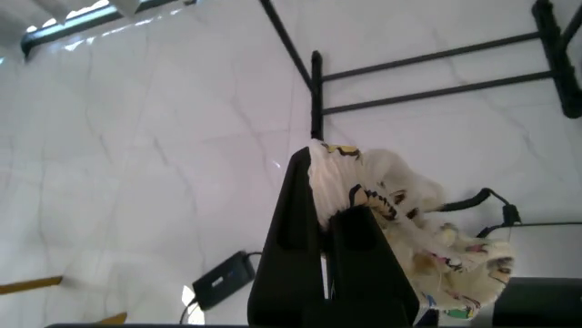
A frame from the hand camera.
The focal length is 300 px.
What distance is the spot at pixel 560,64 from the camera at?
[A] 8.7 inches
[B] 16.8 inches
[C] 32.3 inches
C
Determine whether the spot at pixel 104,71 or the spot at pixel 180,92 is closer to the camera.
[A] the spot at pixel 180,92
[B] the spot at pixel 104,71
A
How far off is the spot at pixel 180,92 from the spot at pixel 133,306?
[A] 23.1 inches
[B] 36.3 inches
B
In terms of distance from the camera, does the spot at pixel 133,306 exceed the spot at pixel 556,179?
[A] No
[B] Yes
B
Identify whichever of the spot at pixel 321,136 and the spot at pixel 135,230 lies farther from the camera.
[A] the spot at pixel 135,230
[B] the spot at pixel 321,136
A
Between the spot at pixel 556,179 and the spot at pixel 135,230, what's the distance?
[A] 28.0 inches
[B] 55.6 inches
B
